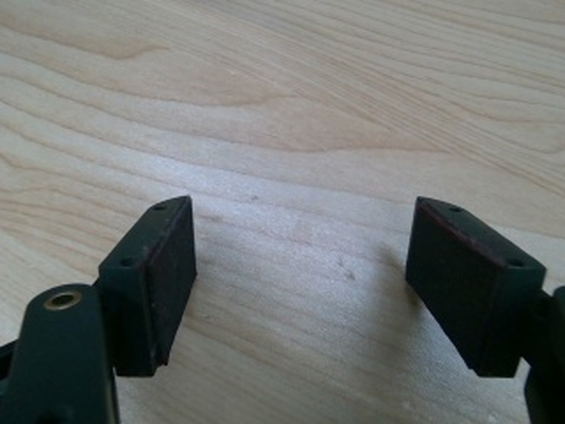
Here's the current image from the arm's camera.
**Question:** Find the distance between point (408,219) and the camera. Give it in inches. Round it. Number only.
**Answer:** 5

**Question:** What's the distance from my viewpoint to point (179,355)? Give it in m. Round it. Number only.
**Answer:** 0.10

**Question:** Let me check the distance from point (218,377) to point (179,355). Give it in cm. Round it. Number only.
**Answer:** 1

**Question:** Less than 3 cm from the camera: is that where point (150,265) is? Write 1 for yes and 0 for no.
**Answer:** 0

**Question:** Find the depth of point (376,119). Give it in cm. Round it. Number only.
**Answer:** 14

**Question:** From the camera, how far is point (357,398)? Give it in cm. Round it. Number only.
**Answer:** 10

